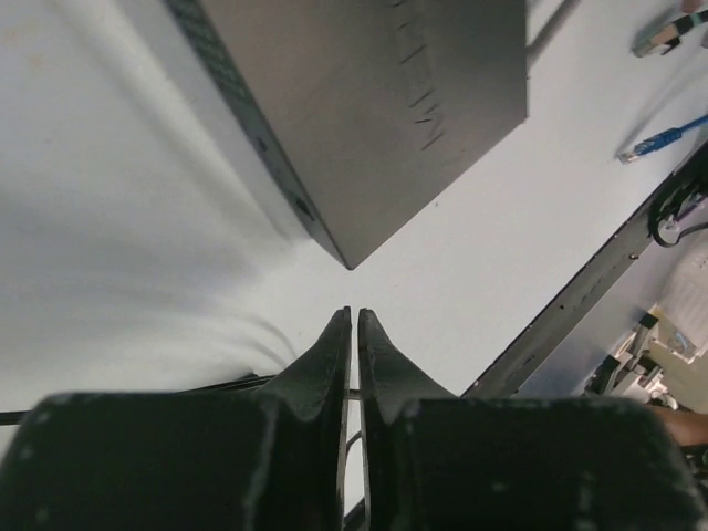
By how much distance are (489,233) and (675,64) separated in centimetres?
19.7

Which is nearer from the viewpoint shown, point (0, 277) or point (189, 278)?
point (0, 277)

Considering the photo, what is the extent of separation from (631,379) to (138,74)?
3.907 feet

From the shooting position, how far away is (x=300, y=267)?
0.179m

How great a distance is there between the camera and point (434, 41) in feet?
0.417

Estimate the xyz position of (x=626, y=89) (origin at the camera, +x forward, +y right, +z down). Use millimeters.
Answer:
(282, 177, -118)

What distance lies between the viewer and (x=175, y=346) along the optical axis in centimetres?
15.9

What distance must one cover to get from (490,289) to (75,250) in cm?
26.6

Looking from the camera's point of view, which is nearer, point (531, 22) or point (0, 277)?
point (0, 277)

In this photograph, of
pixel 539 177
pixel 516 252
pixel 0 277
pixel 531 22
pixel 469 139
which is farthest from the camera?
pixel 516 252

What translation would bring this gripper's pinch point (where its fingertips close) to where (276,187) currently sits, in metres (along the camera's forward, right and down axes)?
(0.001, -0.027, -0.046)

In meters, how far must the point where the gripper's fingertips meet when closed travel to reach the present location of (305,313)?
0.053

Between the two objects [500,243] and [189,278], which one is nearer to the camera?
[189,278]

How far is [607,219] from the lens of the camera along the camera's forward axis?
40.1cm

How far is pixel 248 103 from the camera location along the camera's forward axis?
10.8 centimetres

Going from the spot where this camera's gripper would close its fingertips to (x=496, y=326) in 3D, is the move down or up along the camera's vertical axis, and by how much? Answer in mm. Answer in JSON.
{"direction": "down", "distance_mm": 32}

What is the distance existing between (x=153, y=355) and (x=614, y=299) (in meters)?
0.604

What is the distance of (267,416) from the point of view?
0.132 feet

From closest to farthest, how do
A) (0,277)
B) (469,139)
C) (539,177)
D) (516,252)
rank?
(0,277) → (469,139) → (539,177) → (516,252)

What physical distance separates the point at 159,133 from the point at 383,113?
0.064m

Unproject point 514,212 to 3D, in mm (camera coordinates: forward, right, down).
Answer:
(277, 101, -36)

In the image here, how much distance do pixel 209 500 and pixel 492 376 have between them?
44.2 cm

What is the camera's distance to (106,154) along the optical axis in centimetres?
11.1

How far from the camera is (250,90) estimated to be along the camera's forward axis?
9.9cm

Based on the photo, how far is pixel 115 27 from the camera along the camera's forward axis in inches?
3.89

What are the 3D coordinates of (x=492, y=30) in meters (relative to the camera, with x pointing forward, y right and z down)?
(0.140, 0.044, -0.078)

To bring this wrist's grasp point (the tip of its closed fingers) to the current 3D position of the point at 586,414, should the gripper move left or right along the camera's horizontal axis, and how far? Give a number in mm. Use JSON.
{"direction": "right", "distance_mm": 20}
